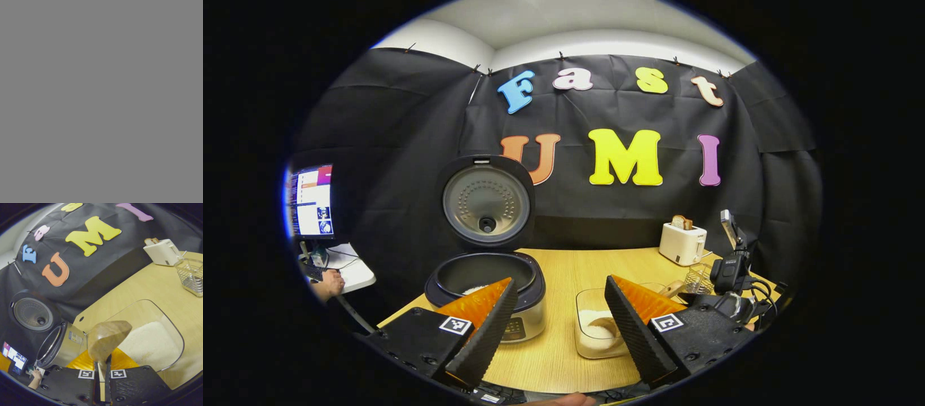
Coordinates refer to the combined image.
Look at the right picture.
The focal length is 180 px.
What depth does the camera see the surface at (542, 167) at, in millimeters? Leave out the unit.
787
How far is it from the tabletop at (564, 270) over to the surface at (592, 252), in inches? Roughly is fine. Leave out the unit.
9
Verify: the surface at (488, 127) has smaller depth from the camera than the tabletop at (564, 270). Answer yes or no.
no
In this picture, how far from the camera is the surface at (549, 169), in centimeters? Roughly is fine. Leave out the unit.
78
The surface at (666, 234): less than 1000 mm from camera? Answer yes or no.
yes
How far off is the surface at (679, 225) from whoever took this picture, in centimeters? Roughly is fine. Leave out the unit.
58
